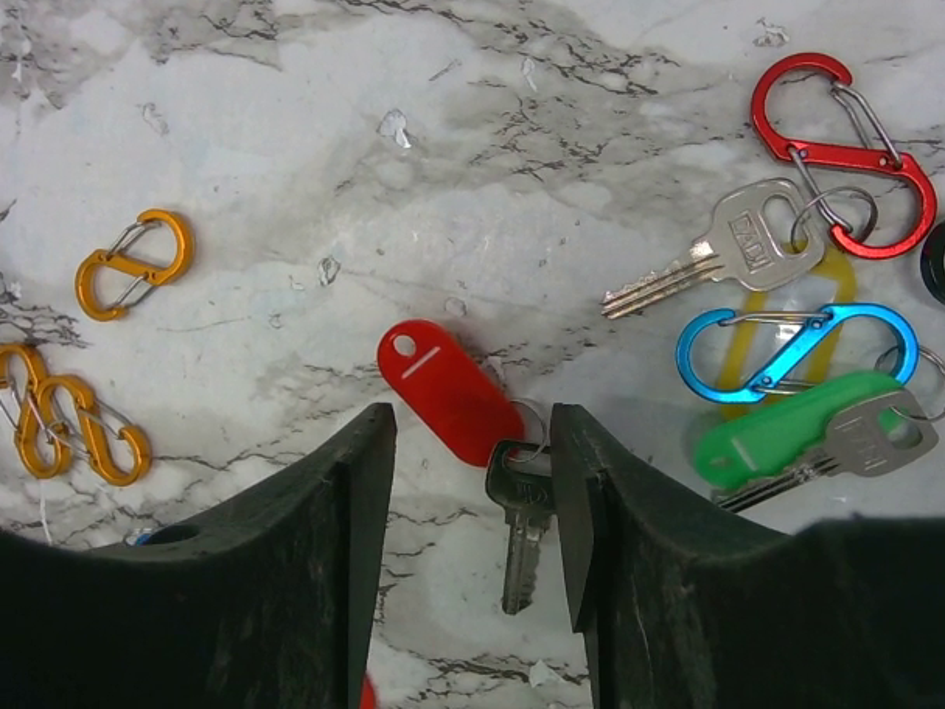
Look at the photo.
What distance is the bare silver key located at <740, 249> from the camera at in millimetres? 146 mm
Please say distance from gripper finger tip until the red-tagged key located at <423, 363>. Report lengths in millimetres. 23 mm
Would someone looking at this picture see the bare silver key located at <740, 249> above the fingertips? yes
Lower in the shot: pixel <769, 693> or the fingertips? pixel <769, 693>
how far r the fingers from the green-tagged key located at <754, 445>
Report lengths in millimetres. 67 mm
